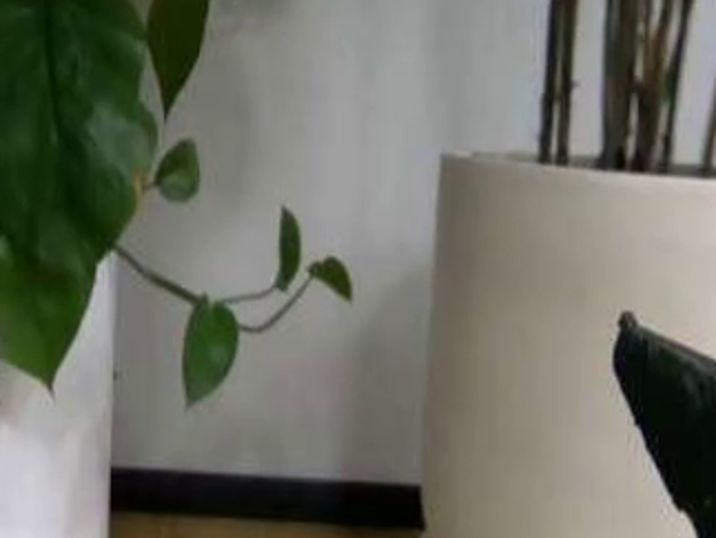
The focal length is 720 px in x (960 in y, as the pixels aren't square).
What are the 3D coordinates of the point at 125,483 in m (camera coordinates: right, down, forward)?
(-0.409, 0.284, 1.205)

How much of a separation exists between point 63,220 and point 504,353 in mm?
467

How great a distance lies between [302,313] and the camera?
4.049ft

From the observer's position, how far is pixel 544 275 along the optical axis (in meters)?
0.771

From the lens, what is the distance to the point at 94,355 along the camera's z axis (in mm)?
773

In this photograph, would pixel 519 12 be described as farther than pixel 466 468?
Yes

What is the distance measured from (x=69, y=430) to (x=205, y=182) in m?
0.488

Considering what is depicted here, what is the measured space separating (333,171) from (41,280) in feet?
2.167

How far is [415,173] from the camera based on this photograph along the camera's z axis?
1247 mm

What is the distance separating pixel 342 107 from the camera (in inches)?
47.53

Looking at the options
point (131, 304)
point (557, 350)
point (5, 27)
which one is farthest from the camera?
point (131, 304)

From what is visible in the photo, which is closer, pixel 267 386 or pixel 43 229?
pixel 43 229

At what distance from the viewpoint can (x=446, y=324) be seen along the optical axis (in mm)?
875

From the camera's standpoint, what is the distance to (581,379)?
0.760 metres

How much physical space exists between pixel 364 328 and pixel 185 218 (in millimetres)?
338

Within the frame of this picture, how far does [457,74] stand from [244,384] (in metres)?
0.523

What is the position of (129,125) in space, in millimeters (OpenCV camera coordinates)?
(-201, -95, 616)

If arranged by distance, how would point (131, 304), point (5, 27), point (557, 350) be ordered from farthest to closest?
point (131, 304)
point (557, 350)
point (5, 27)

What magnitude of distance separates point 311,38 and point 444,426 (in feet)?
1.786

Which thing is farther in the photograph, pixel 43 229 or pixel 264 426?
pixel 264 426

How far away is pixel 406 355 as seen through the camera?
4.187ft

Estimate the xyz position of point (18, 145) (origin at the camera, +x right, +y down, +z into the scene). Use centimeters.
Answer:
(-29.6, -8.2, 59.4)

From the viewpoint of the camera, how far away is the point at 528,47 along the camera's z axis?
4.118 feet
